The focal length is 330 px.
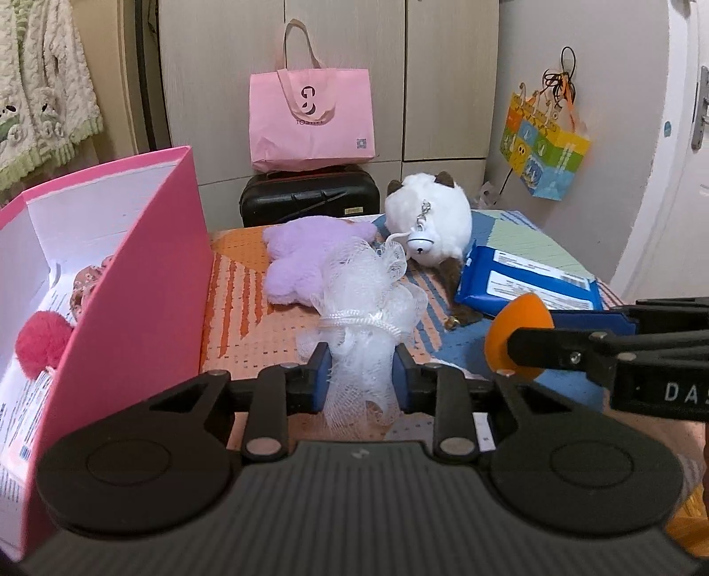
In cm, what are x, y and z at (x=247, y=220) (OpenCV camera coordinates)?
(-26.9, -12.9, 77.0)

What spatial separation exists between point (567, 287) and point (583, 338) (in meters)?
0.145

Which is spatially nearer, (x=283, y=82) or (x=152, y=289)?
(x=152, y=289)

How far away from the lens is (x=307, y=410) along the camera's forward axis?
0.102 m

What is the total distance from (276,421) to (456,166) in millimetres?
1151

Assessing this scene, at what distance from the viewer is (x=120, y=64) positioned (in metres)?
0.662

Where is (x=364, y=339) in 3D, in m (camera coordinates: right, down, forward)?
(0.003, 0.030, 0.152)

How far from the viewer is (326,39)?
736 millimetres

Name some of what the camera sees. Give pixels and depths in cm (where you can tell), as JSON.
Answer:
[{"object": "frothy white mesh bath pouf", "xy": [364, 310]}, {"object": "round white plush", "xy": [428, 217], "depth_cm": 25.0}, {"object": "flat lilac plush", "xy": [306, 262], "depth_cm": 23.8}, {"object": "fuzzy red pompom", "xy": [42, 339]}, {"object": "pink box", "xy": [133, 284], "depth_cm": 11.1}]

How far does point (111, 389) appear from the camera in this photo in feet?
0.260

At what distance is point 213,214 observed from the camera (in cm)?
94.0

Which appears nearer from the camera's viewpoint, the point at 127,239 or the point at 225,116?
the point at 127,239

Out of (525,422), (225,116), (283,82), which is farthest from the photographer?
(225,116)

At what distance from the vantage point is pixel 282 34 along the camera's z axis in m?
0.699

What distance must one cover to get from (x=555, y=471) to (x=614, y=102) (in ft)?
2.750

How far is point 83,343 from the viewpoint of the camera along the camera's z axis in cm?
6.9

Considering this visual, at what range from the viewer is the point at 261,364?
0.198m

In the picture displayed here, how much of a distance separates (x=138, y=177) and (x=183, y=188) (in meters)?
0.073
